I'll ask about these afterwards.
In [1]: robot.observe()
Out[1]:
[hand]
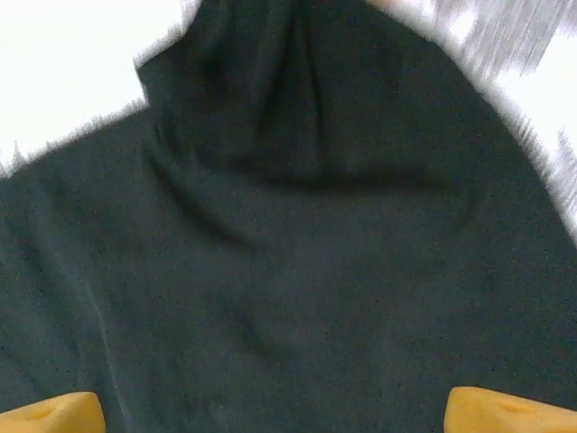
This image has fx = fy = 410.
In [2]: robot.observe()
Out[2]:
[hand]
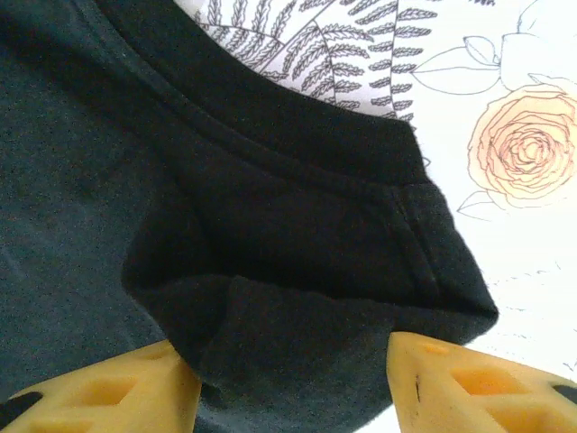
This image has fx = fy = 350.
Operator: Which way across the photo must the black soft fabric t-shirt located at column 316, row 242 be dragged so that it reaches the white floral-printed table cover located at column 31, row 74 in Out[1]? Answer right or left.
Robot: left
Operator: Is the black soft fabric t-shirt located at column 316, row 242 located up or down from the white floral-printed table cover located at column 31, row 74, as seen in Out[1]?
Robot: down
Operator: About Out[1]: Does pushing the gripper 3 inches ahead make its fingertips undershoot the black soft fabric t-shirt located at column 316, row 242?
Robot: yes
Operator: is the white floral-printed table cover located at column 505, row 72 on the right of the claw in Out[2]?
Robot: yes
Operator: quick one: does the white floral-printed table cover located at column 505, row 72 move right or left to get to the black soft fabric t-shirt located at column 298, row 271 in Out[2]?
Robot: left
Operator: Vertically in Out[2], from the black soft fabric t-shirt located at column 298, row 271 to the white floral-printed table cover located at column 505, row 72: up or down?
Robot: up
